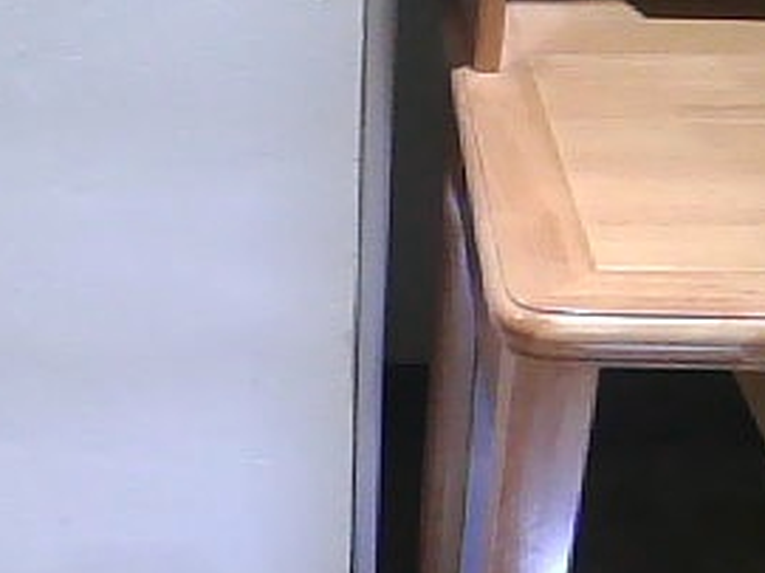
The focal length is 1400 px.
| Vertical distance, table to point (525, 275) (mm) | 0 |
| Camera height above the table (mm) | 297 |
